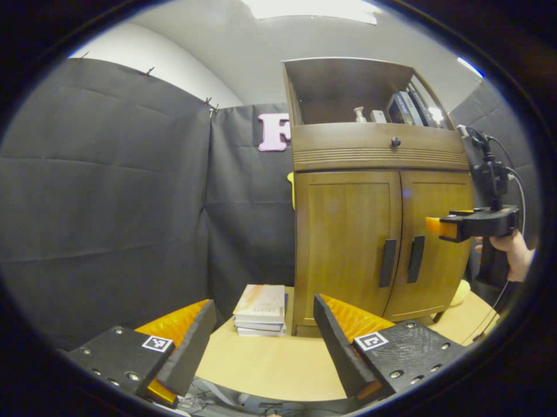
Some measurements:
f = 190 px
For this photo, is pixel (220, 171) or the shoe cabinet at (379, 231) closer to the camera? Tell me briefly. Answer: Closer: the shoe cabinet at (379, 231)
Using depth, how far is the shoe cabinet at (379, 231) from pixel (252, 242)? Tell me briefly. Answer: 77.2 cm
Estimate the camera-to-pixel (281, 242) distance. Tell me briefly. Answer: Maybe 105.0 cm.
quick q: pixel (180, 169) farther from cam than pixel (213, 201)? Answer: No.
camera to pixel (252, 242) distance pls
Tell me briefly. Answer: Depth: 107.1 cm.
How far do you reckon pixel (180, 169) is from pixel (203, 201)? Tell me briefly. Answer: Somewhere around 26.8 cm.
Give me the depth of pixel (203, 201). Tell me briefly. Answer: About 106.7 cm.
